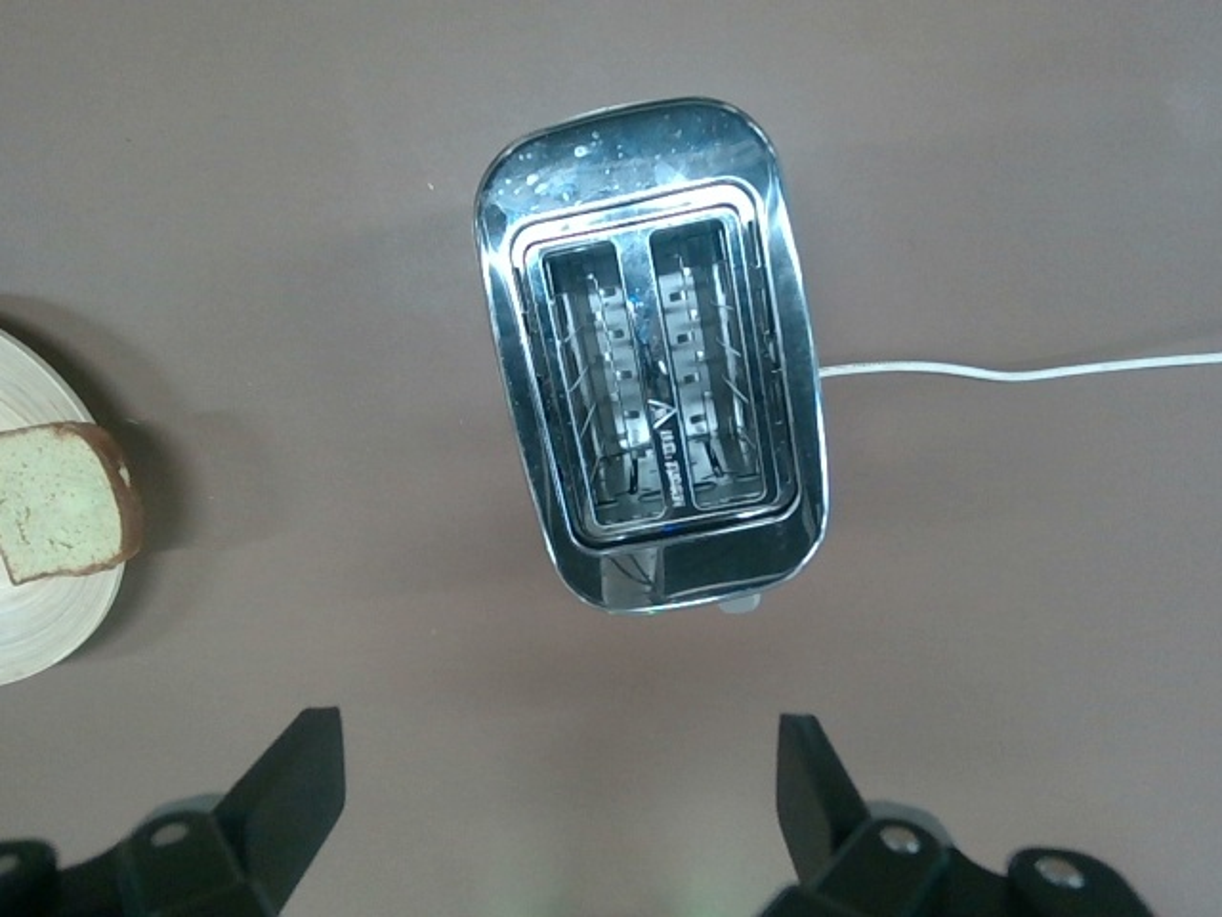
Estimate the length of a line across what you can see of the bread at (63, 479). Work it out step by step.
Actual size ≈ 11.1 cm
Endpoints: (56, 425), (77, 574)
Apparent size = √((77 − 56)² + (574 − 425)²) = 150 px
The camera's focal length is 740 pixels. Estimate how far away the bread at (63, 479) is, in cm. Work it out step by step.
Depth = focal length × actual size ÷ apparent size = 740 × 11.1 ÷ 150 = 54.8 cm
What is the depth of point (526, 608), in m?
0.59
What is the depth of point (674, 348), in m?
0.37
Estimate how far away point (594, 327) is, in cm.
36.7
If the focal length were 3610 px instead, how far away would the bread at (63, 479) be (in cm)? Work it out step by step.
Depth = focal length × actual size ÷ apparent size = 3610 × 11.1 ÷ 150 = 267.1 cm
